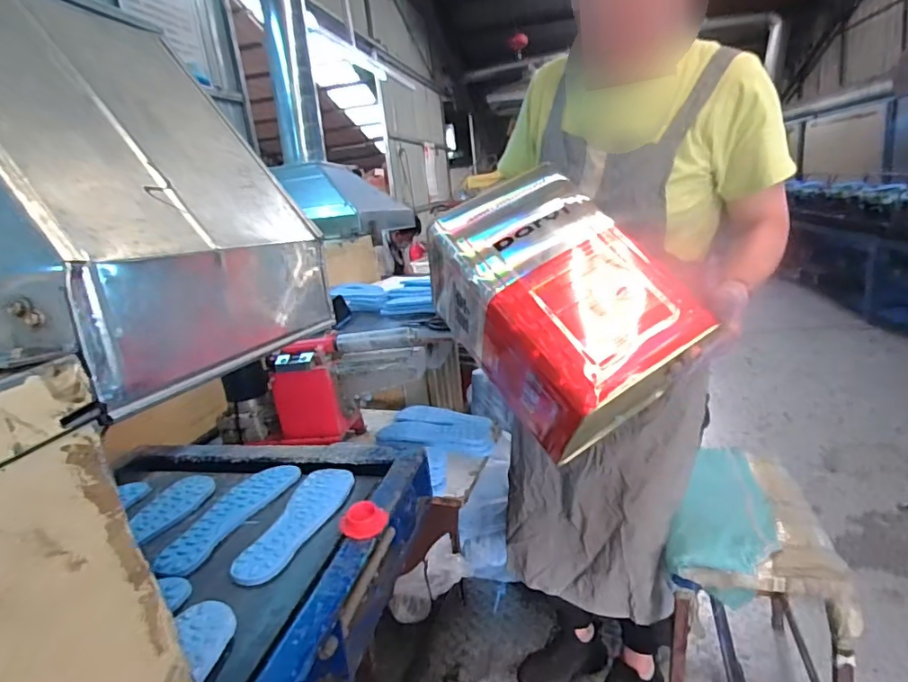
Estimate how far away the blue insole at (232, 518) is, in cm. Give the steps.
Edges: (161, 576), (287, 465)
Physical size ≈ 23.7 cm
Size in pixels = √((287 − 161)² + (576 − 465)²) = 168 px
Focal length ≈ 520 px
Depth = focal length × physical size / size in pixels = 520 × 23.7 / 168 = 73.4 cm
